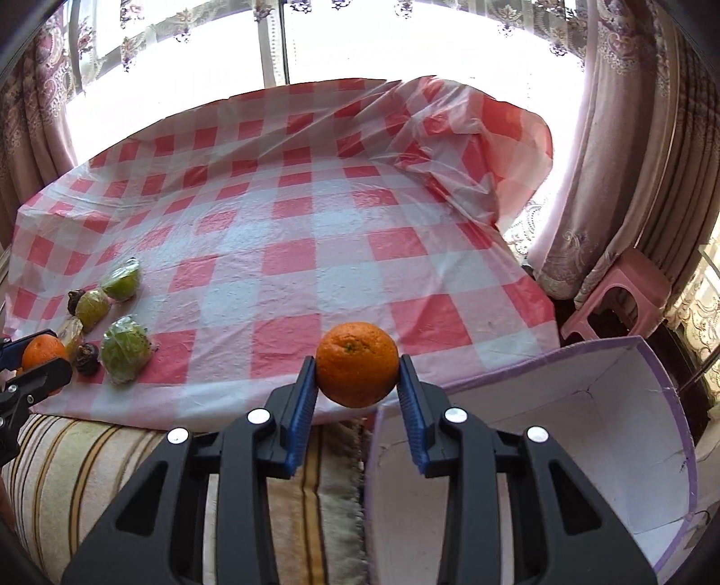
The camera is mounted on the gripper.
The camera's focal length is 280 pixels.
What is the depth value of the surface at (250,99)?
roughly 479 mm
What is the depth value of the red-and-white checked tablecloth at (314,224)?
roughly 325 mm
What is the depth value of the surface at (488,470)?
roughly 52 mm
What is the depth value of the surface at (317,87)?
roughly 487 mm
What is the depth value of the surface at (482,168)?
roughly 281 mm
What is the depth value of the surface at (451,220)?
roughly 324 mm
